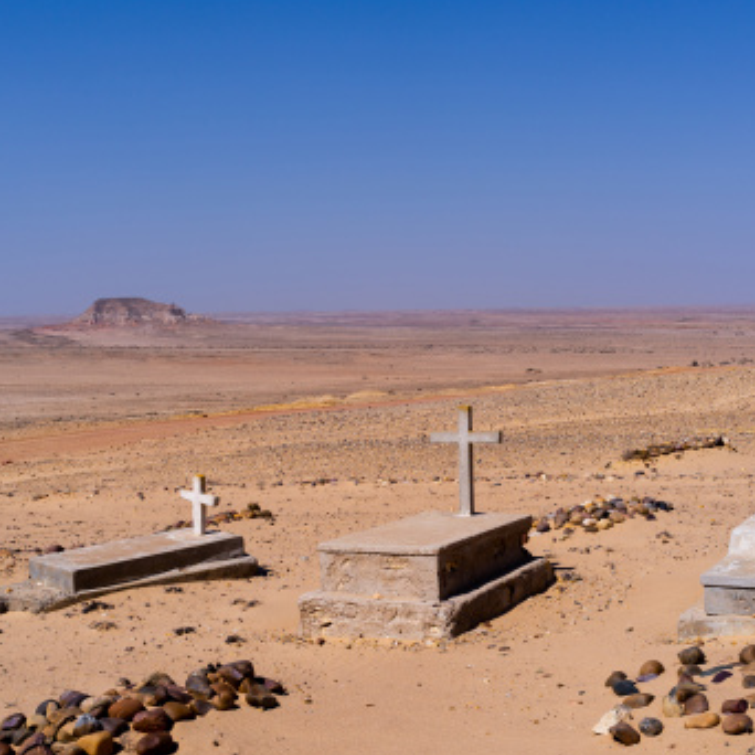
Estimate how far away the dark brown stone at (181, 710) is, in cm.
709.4
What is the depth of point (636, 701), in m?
6.875
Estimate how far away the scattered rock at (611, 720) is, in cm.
667.2
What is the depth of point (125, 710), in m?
6.984
